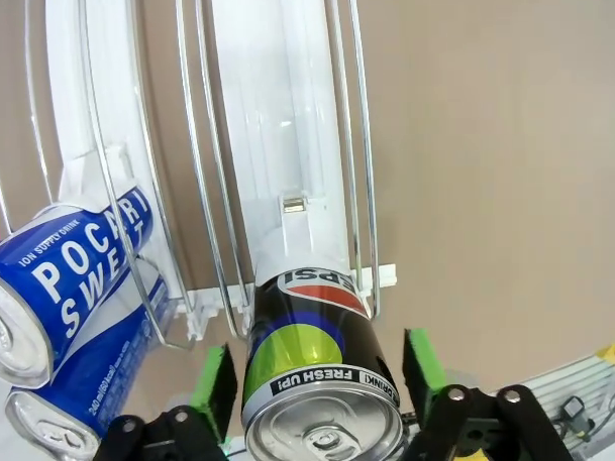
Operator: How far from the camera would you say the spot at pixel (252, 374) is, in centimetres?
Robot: 11.7 cm
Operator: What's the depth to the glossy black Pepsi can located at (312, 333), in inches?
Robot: 4.8 in
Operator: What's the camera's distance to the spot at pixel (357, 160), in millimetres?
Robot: 226 mm
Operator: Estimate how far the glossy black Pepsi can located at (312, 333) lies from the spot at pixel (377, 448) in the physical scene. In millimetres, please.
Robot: 47 mm
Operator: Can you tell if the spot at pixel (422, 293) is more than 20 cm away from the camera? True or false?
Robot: true
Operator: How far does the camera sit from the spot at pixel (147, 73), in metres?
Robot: 0.194 m
